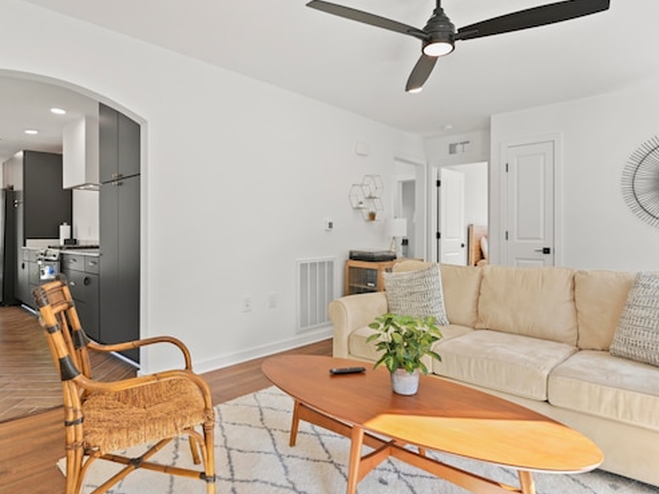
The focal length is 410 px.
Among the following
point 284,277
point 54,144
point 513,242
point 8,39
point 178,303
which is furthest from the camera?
point 54,144

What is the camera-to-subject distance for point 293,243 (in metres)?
4.03

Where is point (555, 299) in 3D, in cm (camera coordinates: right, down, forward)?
(144, 33, 263)

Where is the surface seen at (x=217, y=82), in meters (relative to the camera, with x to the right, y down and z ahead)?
(-0.92, -1.36, 3.37)

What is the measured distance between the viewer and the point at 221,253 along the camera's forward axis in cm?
340

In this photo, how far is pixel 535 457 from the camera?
124cm

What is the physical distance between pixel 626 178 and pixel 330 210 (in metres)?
2.91

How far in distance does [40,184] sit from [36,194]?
149 millimetres

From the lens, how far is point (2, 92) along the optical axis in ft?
12.7

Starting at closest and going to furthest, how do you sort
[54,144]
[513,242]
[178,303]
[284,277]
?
1. [178,303]
2. [284,277]
3. [513,242]
4. [54,144]

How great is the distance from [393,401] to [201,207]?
2259 mm

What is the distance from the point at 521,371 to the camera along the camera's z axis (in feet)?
6.92

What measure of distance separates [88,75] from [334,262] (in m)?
2.79

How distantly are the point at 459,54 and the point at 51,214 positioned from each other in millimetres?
5931

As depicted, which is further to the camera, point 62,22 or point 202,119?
point 202,119

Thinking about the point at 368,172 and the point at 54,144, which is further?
the point at 54,144

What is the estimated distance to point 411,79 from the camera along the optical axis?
106 inches

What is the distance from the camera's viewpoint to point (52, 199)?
6.05 m

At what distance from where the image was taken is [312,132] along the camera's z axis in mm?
4213

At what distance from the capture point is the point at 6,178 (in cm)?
664

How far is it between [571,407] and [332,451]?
1.16 metres

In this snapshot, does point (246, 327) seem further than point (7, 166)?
No

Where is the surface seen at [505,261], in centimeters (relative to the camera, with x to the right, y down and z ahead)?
(203, 16, 475)
